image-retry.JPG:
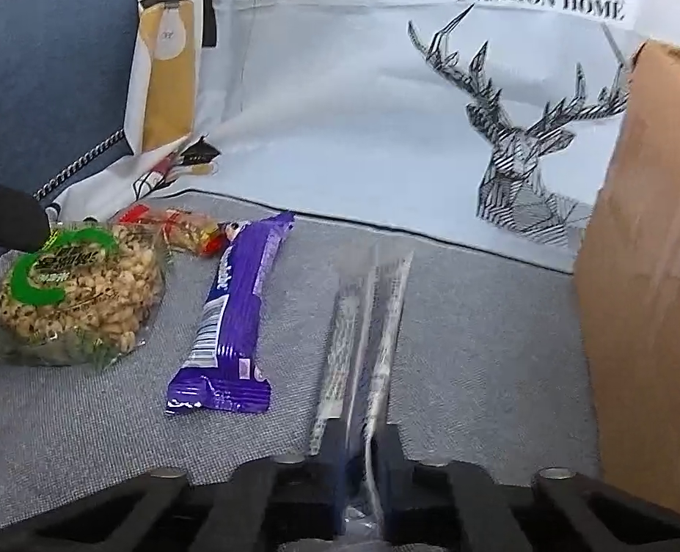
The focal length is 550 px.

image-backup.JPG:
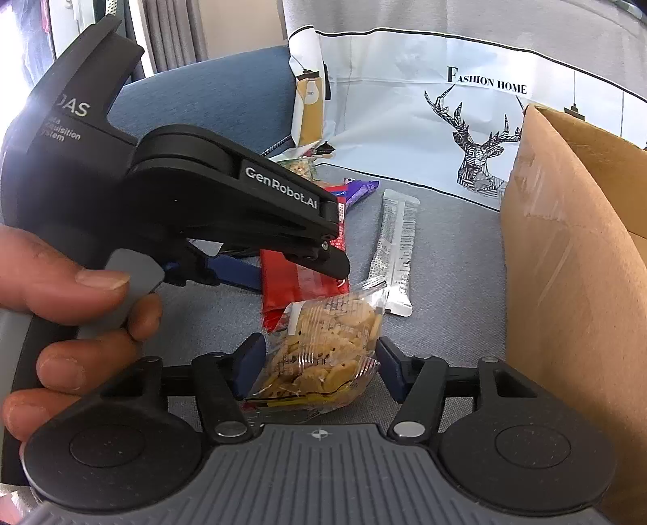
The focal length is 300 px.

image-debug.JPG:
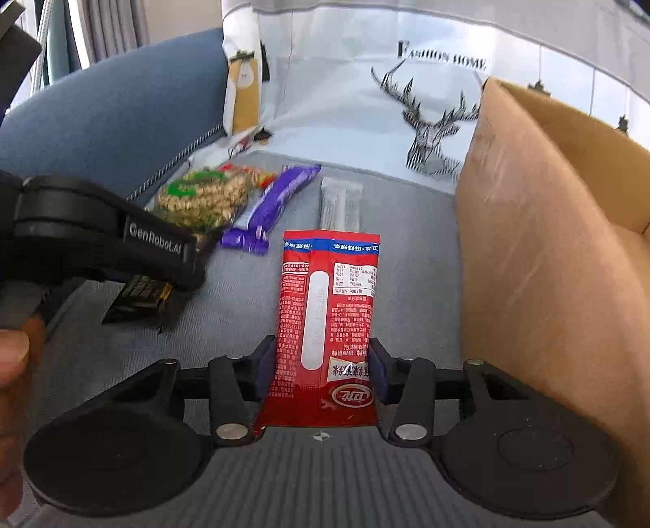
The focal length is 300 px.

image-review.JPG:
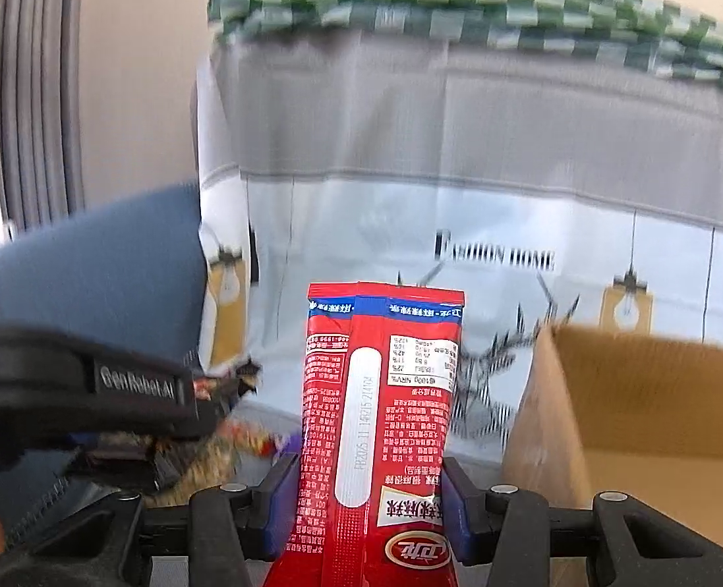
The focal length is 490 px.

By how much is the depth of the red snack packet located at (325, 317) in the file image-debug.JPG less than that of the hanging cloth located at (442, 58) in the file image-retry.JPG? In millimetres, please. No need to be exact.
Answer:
225
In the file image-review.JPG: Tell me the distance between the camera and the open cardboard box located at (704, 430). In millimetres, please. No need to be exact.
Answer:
315
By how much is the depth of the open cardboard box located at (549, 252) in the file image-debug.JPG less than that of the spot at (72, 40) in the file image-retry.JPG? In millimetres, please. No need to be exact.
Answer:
181
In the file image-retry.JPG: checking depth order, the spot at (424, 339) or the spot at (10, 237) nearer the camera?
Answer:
spot at (10, 237)
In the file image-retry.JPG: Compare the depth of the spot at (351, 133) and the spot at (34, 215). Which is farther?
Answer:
spot at (351, 133)
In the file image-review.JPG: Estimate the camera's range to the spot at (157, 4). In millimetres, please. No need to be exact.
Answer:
706
